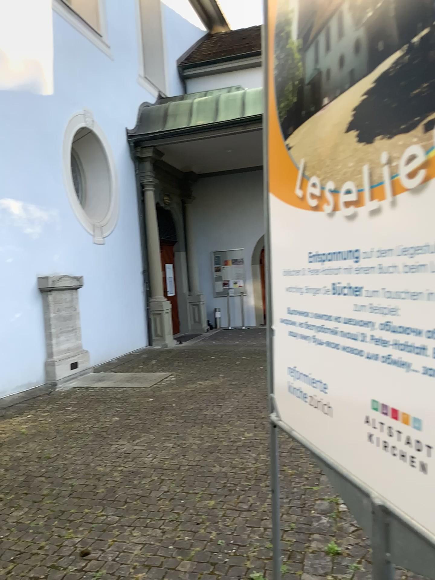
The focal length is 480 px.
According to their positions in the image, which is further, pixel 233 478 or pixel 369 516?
pixel 233 478

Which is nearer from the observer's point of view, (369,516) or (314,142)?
(369,516)

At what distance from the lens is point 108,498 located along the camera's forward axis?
121 inches

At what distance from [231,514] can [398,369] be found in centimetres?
236

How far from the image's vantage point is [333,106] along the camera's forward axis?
2.76ft

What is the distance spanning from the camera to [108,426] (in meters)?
4.79

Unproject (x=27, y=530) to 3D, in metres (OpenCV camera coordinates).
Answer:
(-1.07, 1.39, 2.71)

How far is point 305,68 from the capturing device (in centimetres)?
95

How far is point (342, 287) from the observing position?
2.77 ft

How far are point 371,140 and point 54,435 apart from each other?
4.59 m

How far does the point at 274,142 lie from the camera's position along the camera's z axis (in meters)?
1.09

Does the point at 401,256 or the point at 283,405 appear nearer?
the point at 401,256

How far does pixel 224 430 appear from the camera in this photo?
439cm

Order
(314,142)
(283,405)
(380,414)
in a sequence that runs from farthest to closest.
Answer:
(283,405) → (314,142) → (380,414)

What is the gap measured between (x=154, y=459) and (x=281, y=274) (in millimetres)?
3082

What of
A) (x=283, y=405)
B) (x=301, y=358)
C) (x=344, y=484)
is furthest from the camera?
(x=283, y=405)

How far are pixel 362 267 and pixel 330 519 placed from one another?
91.0 inches

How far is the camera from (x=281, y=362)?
1.08 m

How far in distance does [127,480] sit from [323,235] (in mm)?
2977

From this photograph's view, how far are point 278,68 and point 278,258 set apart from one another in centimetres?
41

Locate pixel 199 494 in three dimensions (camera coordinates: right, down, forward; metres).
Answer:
(-0.11, 1.34, 3.06)

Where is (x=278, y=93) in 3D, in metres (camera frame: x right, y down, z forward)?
(0.13, -0.41, 1.04)

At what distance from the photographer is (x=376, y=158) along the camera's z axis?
0.76m
